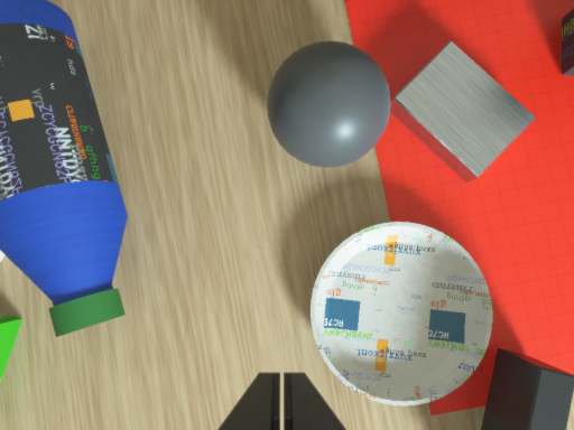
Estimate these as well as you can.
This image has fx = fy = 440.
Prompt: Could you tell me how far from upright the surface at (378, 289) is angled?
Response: roughly 90 deg

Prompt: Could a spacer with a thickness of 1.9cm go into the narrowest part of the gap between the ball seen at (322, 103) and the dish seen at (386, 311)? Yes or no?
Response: yes

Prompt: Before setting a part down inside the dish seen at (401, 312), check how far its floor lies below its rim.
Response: roughly 1.0cm

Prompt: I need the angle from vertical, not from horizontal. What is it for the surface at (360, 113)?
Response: roughly 54 deg

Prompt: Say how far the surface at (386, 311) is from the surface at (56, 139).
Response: roughly 17.3cm

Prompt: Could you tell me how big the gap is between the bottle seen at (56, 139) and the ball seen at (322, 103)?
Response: roughly 7.8cm

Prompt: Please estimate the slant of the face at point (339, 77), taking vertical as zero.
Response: roughly 82 deg

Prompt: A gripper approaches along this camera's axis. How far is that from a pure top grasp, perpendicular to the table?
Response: roughly 6 deg

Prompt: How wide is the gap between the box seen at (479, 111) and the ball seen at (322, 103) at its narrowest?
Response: roughly 0.8cm

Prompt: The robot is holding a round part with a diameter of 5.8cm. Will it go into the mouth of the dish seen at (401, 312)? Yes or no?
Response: yes

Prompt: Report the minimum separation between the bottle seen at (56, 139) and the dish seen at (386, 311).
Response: roughly 8.8cm

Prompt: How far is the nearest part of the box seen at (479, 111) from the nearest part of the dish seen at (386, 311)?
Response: roughly 3.2cm

